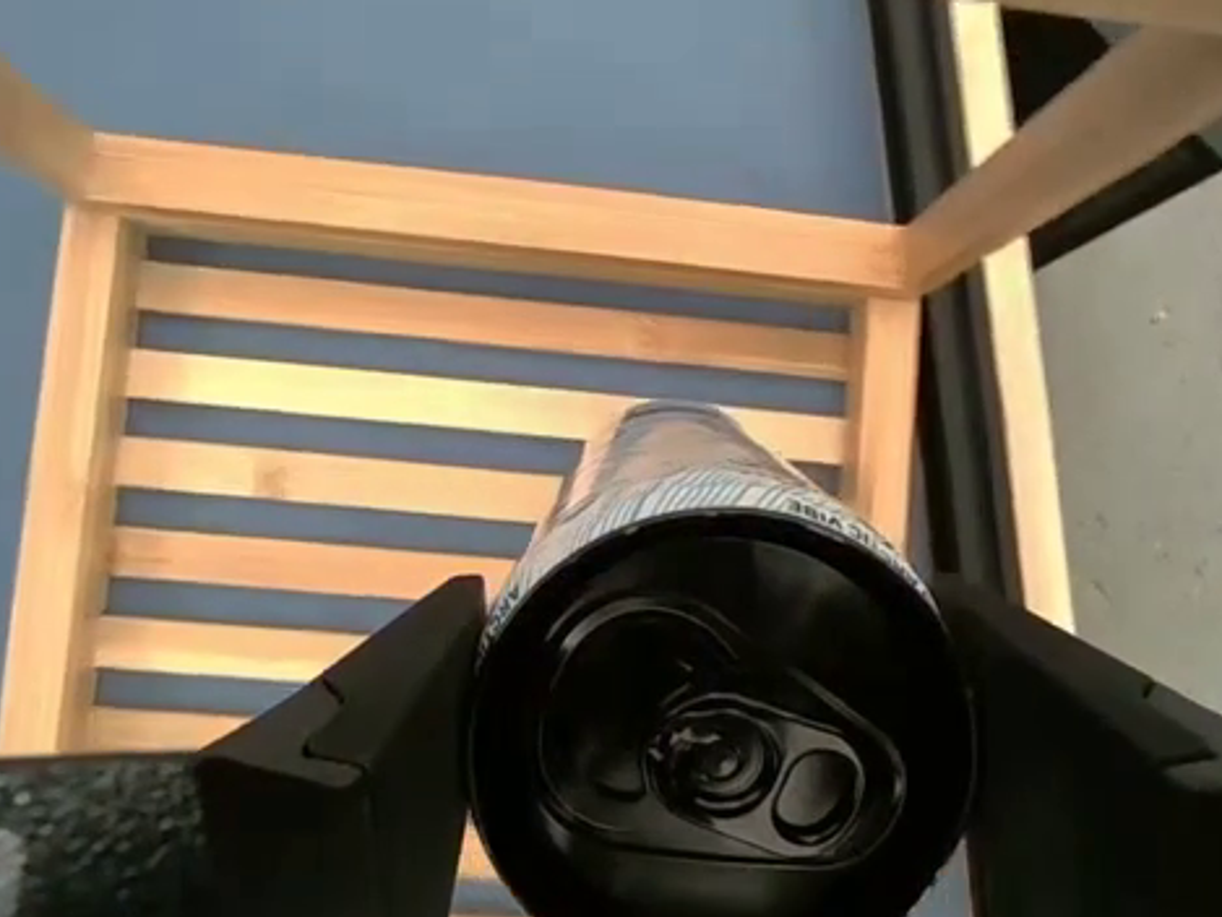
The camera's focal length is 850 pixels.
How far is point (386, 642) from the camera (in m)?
0.08
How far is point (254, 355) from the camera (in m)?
0.26
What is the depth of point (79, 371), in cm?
23.9
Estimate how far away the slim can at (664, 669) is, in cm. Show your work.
Physical size ≈ 5.0 cm
Edge pixels: (478, 669), (960, 669)
Apparent size = 960 - 478 = 482 px
Distance = focal length × physical size / apparent size = 850 × 5.0 / 482 = 8.8 cm
